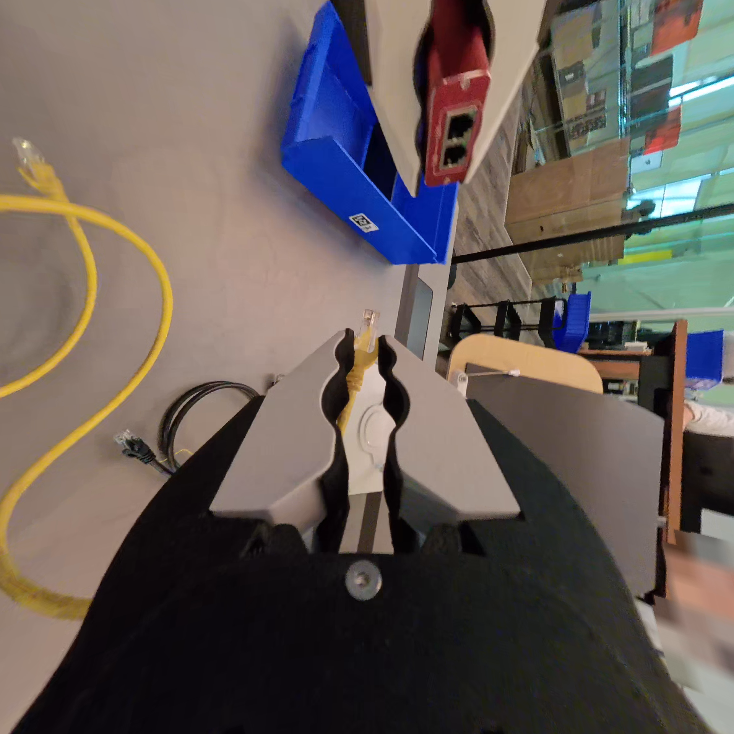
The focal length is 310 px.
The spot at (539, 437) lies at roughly 441 mm from the camera.
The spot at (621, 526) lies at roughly 466 mm from the camera.
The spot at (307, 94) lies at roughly 353 mm from the camera.
